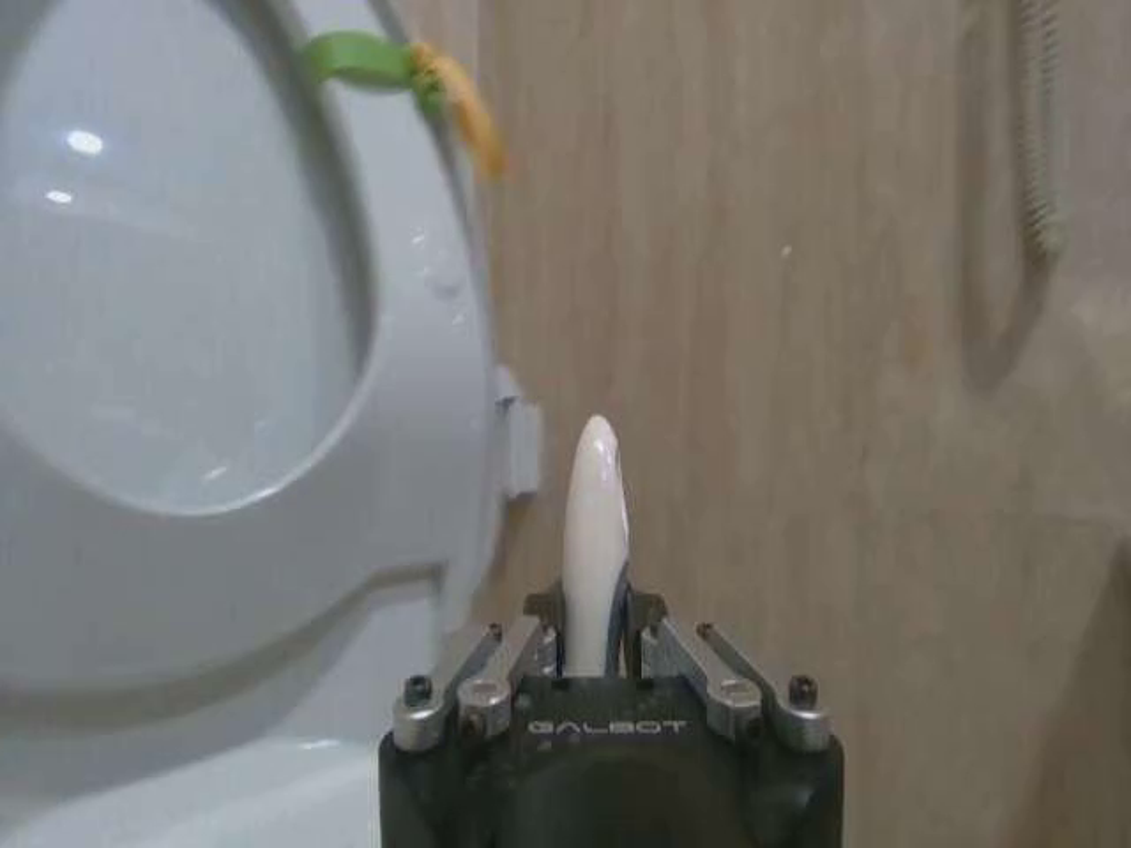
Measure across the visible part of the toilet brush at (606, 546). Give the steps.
True size ≈ 2.2 cm
Edges: (564, 544), (630, 548)
Size in the image = √((630 − 564)² + (548 − 544)²) = 66 px
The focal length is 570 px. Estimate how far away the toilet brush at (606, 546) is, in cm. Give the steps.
Depth = focal length × true size ÷ size in the image = 570 × 2.2 ÷ 66 = 19.0 cm
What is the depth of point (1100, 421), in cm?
40.7
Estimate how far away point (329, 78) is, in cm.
38.0
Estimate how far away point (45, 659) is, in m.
0.246
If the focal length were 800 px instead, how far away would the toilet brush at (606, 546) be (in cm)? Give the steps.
Depth = focal length × true size ÷ size in the image = 800 × 2.2 ÷ 66 = 26.7 cm
